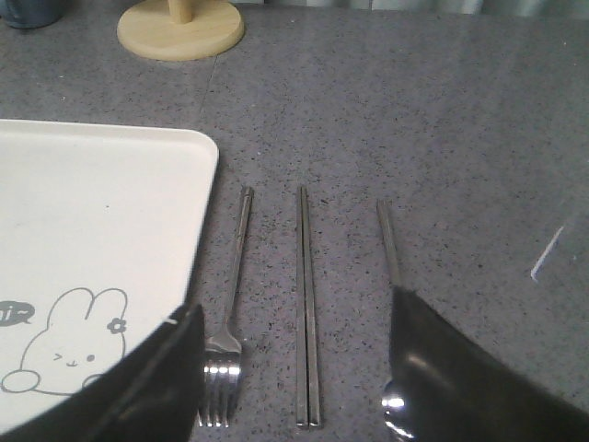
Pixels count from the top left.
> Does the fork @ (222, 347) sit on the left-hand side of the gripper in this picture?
yes
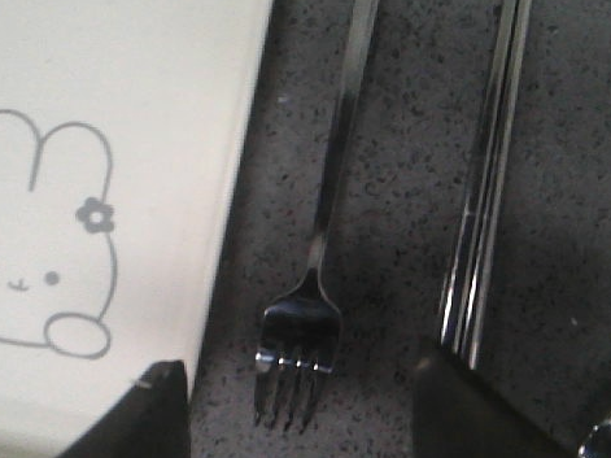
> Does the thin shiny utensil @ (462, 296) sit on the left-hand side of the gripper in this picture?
no
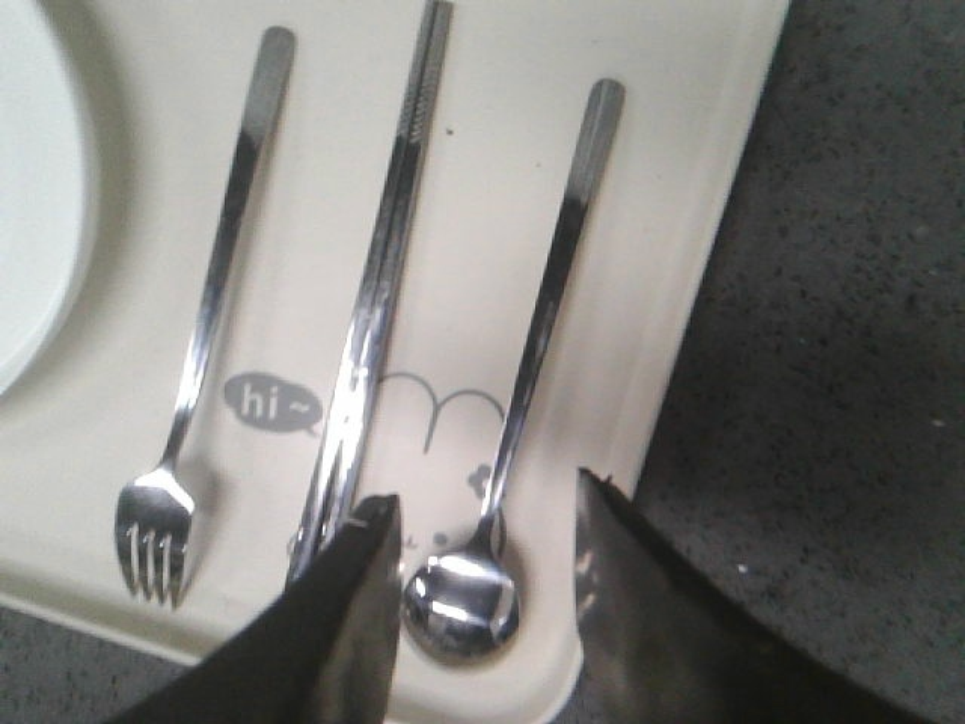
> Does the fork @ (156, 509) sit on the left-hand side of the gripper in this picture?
yes
